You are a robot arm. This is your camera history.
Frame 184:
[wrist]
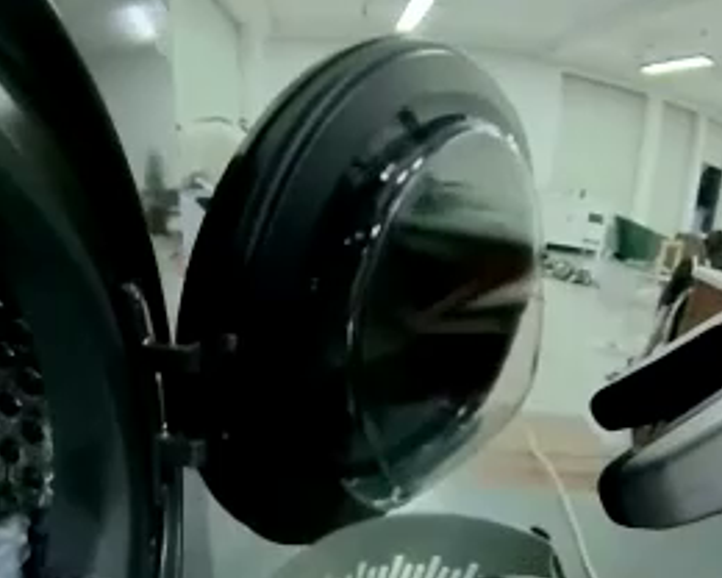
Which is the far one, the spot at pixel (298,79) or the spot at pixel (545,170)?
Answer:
the spot at pixel (545,170)
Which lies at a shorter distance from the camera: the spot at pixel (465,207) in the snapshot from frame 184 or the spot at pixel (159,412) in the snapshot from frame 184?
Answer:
the spot at pixel (159,412) in the snapshot from frame 184
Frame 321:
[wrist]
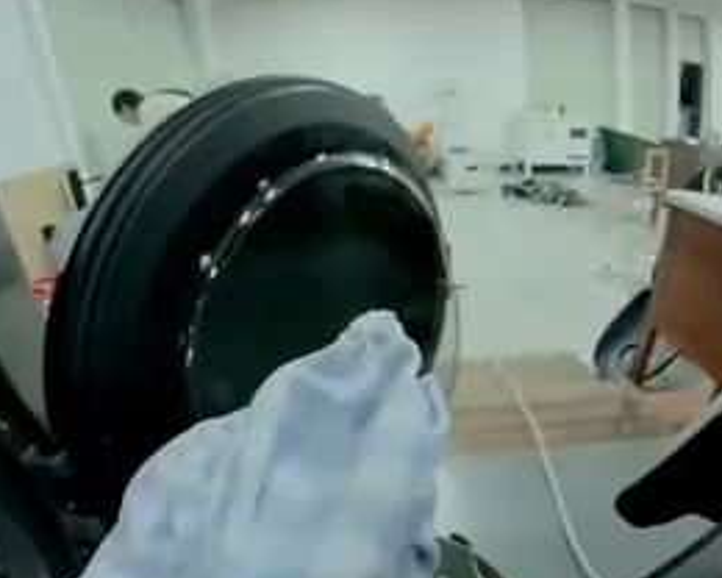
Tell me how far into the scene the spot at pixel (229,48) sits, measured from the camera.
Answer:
473.7 cm
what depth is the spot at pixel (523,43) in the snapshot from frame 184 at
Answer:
528.7 cm
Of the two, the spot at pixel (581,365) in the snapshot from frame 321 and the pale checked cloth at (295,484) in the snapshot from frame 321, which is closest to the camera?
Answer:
the pale checked cloth at (295,484) in the snapshot from frame 321
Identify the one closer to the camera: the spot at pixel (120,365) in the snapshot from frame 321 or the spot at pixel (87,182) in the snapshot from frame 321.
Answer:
the spot at pixel (120,365) in the snapshot from frame 321
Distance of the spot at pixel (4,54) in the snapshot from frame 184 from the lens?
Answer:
9.8 cm
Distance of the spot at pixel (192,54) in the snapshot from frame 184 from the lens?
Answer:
310.8 cm
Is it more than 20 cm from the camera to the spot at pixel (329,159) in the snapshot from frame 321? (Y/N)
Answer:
Y
